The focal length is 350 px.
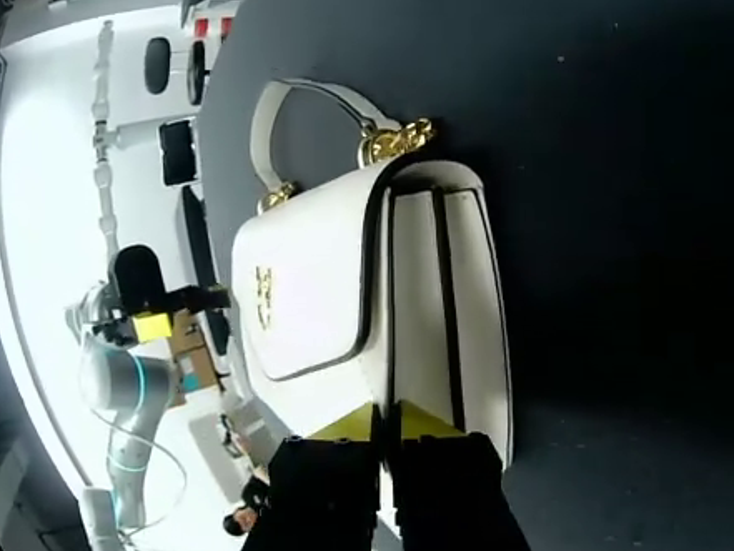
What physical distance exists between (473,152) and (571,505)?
0.151 meters

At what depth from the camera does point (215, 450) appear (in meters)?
2.724

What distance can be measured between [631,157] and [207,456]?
11.333 feet

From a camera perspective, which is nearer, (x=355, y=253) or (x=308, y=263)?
(x=355, y=253)

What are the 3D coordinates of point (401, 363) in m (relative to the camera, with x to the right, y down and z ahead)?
(0.012, 0.031, 0.120)

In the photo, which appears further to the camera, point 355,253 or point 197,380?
point 197,380

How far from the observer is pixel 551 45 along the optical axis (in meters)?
0.079

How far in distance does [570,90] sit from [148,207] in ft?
8.905

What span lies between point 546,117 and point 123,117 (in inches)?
128.12

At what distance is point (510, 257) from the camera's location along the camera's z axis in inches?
4.58

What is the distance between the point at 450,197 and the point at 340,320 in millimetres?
58

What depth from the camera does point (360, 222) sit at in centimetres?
10.9

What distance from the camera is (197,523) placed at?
2479mm

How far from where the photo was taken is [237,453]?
259.6 centimetres

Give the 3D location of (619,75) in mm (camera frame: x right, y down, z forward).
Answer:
(68, -54, 66)

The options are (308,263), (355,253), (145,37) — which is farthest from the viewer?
(145,37)

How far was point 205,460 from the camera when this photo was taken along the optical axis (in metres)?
2.653

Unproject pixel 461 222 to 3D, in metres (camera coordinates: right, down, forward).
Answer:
(0.033, -0.019, 0.120)

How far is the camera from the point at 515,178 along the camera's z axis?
106mm

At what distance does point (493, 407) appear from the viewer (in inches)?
4.83

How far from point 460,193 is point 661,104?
0.248 ft

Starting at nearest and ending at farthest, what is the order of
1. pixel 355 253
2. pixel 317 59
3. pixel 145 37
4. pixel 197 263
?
pixel 355 253
pixel 317 59
pixel 197 263
pixel 145 37

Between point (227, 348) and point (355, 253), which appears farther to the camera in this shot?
point (227, 348)
